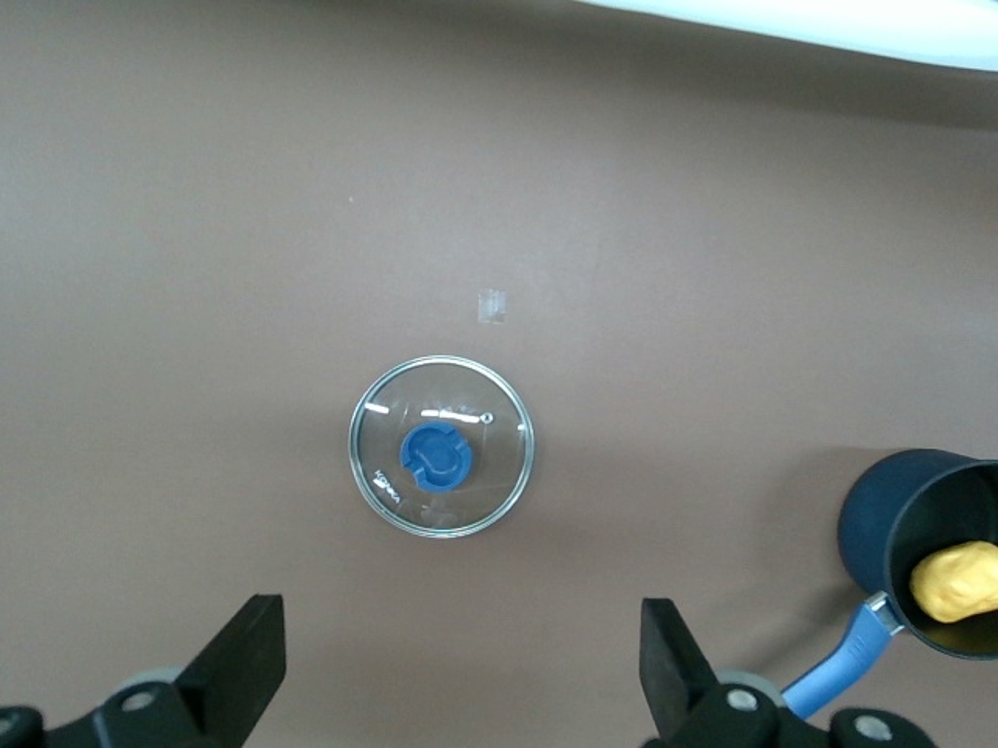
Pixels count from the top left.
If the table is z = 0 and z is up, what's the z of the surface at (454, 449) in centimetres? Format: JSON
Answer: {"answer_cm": 4.7}
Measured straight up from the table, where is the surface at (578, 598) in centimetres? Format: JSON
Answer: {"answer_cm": 0.0}
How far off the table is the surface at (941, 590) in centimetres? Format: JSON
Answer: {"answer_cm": 4.7}
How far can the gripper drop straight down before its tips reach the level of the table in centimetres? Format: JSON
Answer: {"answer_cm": 40.2}
